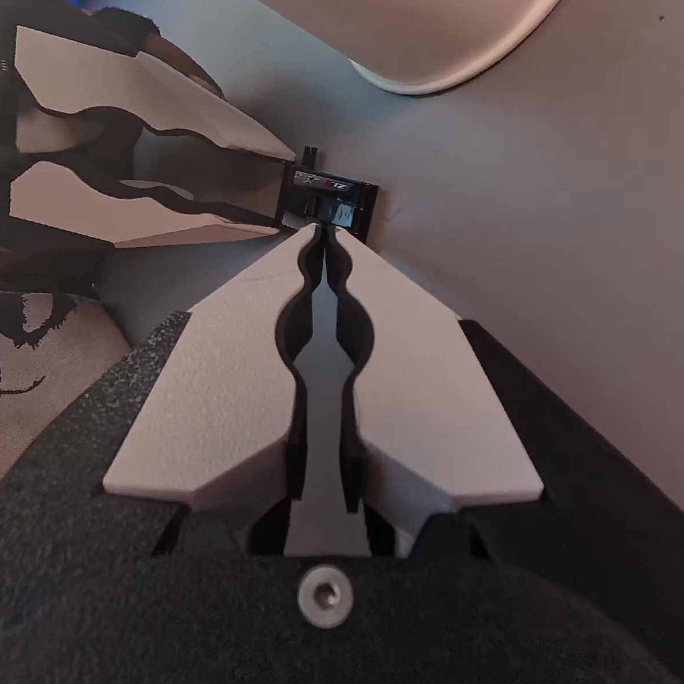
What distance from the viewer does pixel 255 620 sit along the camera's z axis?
0.053 metres

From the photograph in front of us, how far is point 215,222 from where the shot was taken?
0.166 meters

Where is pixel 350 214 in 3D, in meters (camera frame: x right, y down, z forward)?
(0.002, -0.044, 0.148)

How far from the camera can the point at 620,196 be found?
0.321 ft

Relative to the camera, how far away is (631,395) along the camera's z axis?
0.103 m

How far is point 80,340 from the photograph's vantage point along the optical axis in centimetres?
29.9

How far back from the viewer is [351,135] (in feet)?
0.495

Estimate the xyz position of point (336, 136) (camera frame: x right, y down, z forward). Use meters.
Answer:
(-0.002, -0.075, 0.156)

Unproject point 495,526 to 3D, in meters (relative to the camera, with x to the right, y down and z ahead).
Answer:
(0.020, 0.022, 0.065)

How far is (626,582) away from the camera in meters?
0.061

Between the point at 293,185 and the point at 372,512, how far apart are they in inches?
4.54

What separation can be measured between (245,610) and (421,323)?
58 millimetres

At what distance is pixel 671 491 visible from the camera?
0.101 metres

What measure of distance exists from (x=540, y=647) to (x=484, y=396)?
0.036 meters

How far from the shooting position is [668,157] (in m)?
0.091
